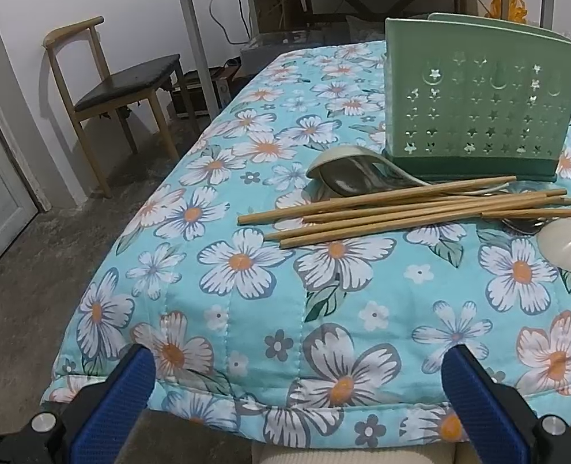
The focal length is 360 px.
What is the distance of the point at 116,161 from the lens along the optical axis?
1.44 meters

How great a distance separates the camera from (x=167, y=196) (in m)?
0.32

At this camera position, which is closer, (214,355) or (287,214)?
(214,355)

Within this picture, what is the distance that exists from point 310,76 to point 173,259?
1.285ft

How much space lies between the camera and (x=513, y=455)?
0.05m

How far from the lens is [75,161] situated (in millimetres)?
1227

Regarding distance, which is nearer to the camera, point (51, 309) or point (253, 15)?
point (51, 309)

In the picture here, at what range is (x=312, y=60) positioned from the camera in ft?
1.92

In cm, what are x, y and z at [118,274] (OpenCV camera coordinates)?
(-13.0, 3.1, 25.4)

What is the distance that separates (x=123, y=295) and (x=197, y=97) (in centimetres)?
159.5

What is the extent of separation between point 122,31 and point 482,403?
173.8 cm

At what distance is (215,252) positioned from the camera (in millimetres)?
256

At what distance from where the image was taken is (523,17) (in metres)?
1.26

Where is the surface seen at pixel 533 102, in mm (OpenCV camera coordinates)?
(204, -111, 227)

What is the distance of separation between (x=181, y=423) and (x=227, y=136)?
0.56 metres

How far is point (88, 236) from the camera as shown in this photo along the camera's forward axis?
1116 mm

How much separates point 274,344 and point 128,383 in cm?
12.3

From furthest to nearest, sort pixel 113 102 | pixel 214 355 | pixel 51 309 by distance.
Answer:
pixel 113 102 → pixel 51 309 → pixel 214 355

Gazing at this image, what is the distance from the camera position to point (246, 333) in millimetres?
210

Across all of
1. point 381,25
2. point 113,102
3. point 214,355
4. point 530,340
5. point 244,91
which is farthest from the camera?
point 381,25

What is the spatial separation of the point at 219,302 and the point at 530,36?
0.30 m

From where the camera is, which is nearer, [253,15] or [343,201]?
[343,201]

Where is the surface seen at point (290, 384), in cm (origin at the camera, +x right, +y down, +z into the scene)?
(0.3, 8.9, 19.4)
